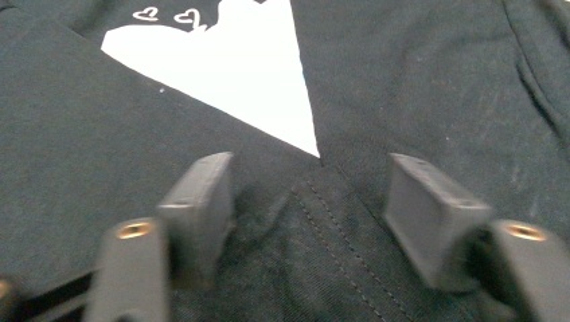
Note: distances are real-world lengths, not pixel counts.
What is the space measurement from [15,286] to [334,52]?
6.02 inches

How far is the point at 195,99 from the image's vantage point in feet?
0.430

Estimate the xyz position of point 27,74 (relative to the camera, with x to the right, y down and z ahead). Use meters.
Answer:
(-0.124, -0.042, 0.139)

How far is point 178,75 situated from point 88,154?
52mm

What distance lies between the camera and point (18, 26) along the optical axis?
0.156 meters

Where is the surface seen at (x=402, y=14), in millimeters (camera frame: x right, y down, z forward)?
(66, -83, 163)

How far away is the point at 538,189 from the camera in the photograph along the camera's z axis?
110mm

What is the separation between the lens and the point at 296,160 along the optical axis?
0.384 feet

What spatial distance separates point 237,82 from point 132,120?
49 mm

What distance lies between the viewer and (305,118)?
0.417 feet

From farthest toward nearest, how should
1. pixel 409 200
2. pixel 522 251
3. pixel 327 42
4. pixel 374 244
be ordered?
1. pixel 327 42
2. pixel 374 244
3. pixel 409 200
4. pixel 522 251

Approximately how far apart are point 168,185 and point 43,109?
7.4 centimetres

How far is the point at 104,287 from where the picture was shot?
0.049m

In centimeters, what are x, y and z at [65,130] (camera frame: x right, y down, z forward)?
(-9.4, -1.3, 12.4)

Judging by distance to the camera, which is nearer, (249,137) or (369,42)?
(249,137)

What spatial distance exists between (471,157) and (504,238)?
0.226 feet

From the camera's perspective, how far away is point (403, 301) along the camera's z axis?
92mm

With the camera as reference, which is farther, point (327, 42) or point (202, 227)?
point (327, 42)

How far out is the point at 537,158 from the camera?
0.385 feet

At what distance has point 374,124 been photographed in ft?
0.412

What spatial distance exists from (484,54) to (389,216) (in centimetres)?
10.9

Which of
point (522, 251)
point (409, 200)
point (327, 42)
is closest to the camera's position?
point (522, 251)

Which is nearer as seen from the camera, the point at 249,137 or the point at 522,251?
the point at 522,251
